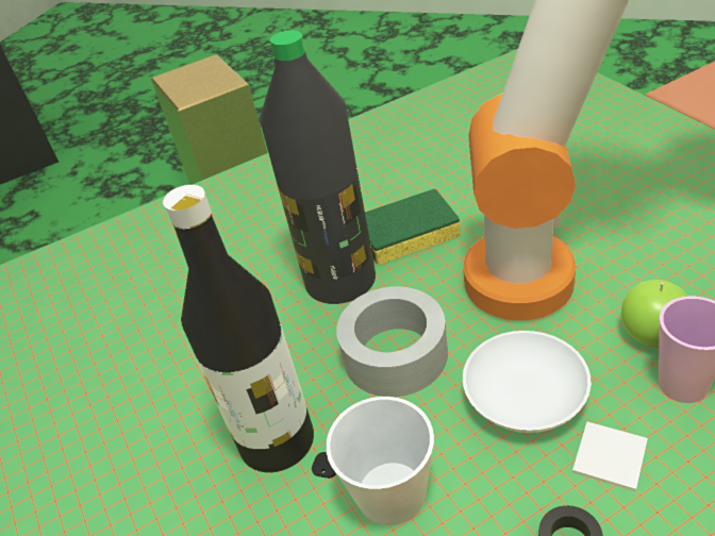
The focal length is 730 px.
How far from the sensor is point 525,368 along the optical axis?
0.741 metres

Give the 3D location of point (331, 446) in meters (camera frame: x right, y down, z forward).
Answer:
(-0.022, 0.151, 0.617)

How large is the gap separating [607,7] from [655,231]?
369 mm

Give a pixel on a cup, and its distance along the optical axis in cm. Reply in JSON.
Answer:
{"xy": [383, 456], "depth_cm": 67.8}

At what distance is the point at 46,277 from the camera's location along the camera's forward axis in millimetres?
977

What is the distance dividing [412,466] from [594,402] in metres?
0.190

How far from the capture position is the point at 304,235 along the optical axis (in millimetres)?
794

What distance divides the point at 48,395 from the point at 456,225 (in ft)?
1.673

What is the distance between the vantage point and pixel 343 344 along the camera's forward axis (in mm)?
744

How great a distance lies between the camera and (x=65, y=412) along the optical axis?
2.615 feet

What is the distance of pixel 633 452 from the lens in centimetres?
65.0

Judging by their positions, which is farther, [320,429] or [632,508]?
[320,429]

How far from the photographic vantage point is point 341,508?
66.1 centimetres

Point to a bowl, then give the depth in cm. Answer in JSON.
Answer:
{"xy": [527, 381], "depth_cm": 72.8}

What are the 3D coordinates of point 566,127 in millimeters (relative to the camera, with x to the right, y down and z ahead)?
(193, -130, 663)

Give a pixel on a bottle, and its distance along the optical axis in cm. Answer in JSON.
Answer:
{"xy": [316, 176], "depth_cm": 73.6}

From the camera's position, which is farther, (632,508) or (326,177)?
(326,177)

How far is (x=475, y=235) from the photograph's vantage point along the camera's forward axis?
91.2 cm

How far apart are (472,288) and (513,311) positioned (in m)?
0.052

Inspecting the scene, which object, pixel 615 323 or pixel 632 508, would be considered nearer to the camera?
pixel 632 508
